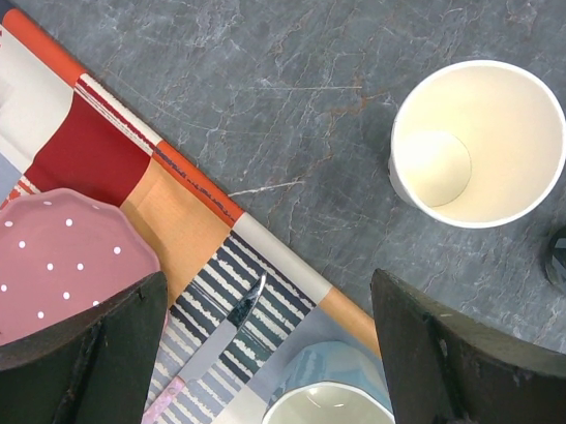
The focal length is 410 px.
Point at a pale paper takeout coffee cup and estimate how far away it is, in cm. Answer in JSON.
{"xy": [479, 135], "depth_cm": 28.2}
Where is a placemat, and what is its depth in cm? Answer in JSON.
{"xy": [63, 133], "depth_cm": 36.2}
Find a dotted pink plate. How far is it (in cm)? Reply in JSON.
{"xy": [58, 251], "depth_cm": 35.8}
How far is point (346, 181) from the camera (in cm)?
33.1
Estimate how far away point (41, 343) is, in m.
0.083
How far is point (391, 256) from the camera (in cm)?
32.7
